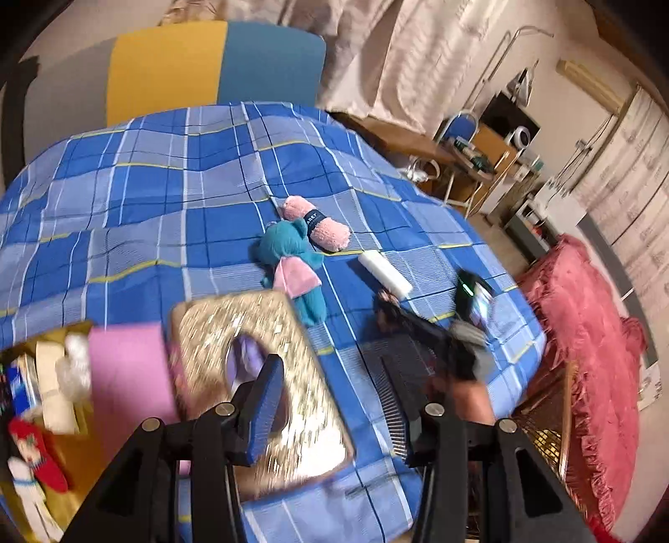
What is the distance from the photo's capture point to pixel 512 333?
0.479 metres

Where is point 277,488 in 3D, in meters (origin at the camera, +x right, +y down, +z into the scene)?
(-0.036, 0.137, 0.139)

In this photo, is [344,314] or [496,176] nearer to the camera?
[344,314]

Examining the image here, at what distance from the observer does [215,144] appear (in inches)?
20.64

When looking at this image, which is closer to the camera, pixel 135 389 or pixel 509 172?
pixel 135 389

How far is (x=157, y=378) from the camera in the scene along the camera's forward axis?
0.435ft

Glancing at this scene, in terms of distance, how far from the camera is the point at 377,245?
48.6cm

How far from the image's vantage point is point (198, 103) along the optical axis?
57.6 cm

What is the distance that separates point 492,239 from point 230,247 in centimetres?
230.4

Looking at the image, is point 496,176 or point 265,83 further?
point 496,176

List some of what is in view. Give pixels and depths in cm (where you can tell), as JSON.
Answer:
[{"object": "wicker basket", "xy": [548, 409]}, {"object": "pink box", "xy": [130, 376], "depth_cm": 12.2}, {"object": "red frilly cushion", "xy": [586, 368]}, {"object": "blue plaid bedspread", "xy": [167, 201], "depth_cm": 40.9}, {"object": "pink yarn skein", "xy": [321, 227], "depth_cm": 41.1}, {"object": "white sponge block", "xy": [385, 274], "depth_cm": 42.2}]

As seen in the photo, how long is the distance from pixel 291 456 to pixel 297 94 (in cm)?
102.1

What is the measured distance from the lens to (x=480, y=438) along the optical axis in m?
0.063

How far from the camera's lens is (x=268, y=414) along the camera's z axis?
0.085 m

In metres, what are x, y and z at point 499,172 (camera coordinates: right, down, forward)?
(1.384, -0.963, 1.578)

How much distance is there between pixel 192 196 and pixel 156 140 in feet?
0.750

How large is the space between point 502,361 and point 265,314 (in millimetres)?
469

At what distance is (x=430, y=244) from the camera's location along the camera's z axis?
544mm
